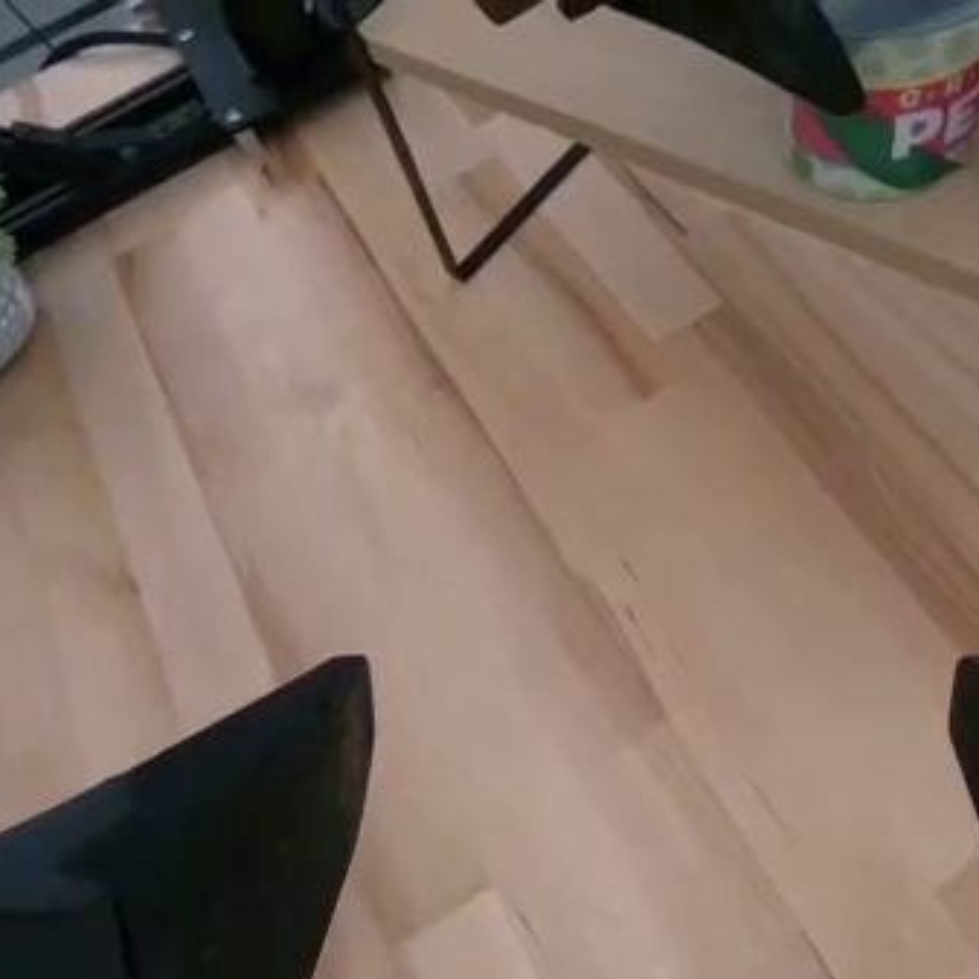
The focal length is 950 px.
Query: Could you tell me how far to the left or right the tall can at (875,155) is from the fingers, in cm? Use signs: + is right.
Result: 7.3
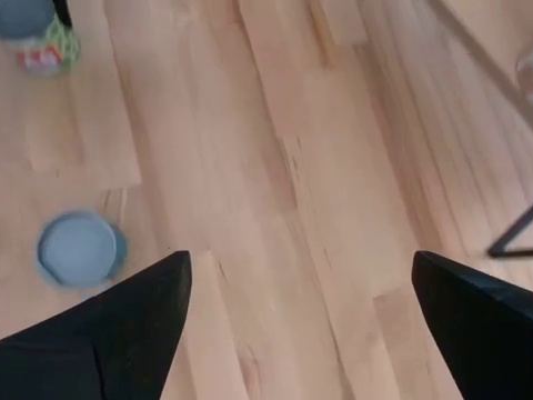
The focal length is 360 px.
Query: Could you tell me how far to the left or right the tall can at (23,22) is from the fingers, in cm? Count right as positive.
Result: -22.3
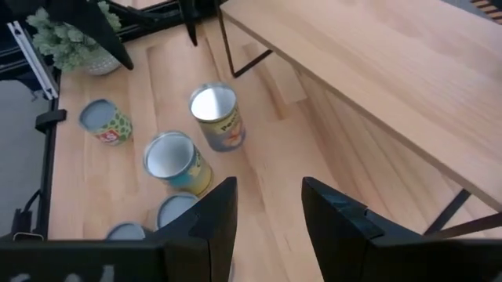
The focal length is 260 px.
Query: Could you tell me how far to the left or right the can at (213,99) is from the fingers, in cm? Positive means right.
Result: -6.2
